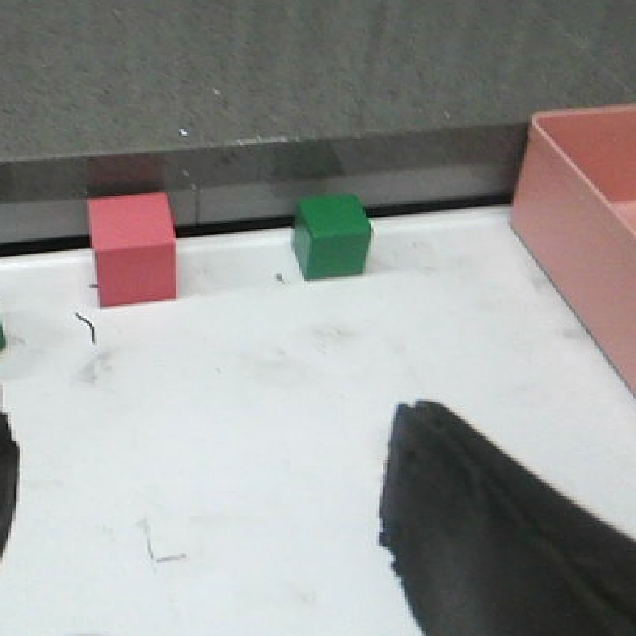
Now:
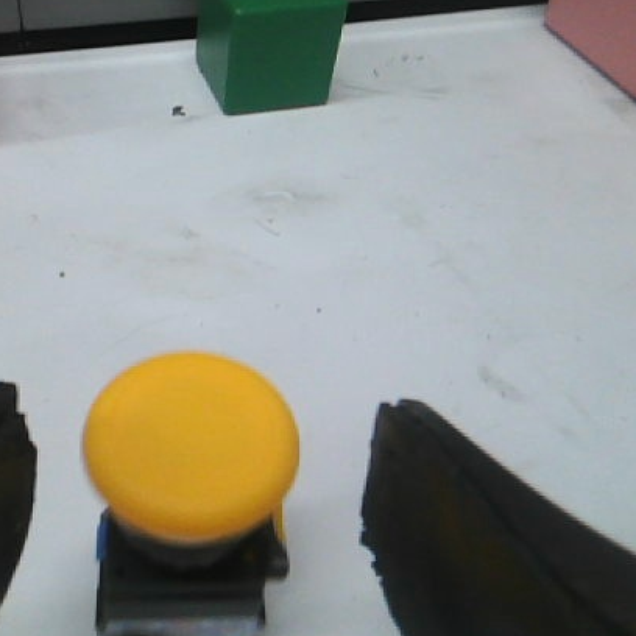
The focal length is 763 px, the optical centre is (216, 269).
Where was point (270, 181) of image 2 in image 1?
[326, 323]
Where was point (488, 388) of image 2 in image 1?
hidden
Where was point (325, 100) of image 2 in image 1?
[361, 273]
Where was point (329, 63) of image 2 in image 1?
[363, 256]
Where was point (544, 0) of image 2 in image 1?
[510, 205]
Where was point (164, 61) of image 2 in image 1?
[274, 244]
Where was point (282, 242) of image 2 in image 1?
[328, 359]
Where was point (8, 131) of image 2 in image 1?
[190, 288]
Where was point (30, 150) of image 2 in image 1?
[201, 299]
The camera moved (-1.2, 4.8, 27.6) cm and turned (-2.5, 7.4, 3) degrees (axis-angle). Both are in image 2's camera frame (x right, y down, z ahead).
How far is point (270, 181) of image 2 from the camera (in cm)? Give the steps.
Same point in image 1: (326, 323)
Lens distortion: small
With the camera's turn undone = (326, 323) rotated by (2.5, -7.4, -3) degrees = (228, 286)
Disparity in y = 286 - 181 = 105 px
Pixels from centre = 286 - 269 = 17 px
Depth = (focal length * move down - pixels from centre * move ahead) / disparity = (763 * 4.8 - 17 * 27.6) / 105 = (3662.4 - 469.2) / 105 = 3193.2 / 105 = 30.4 cm
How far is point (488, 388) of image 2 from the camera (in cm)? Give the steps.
Same point in image 1: hidden, so can't triangulate
Depth by eye ≈ 23.8 cm
